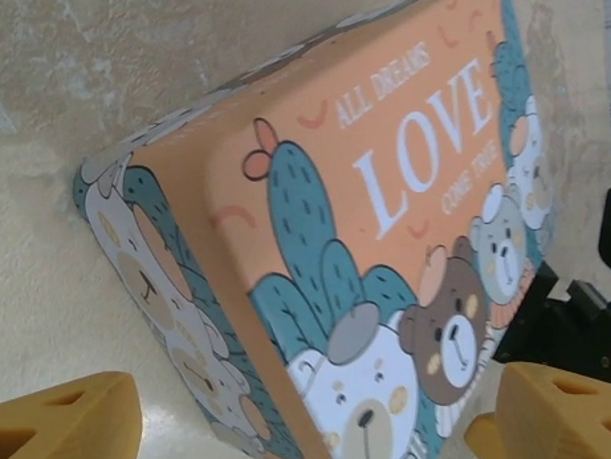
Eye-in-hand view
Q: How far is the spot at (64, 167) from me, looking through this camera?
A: ~6.1 inches
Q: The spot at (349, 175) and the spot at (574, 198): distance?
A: ~16.9 inches
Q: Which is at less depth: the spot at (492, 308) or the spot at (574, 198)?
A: The spot at (492, 308)
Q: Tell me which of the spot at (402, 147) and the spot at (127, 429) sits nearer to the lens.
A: The spot at (127, 429)
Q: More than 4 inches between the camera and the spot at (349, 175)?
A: Yes
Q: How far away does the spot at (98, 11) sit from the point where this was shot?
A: ~6.3 inches
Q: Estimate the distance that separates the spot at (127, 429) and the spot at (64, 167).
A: ~3.6 inches
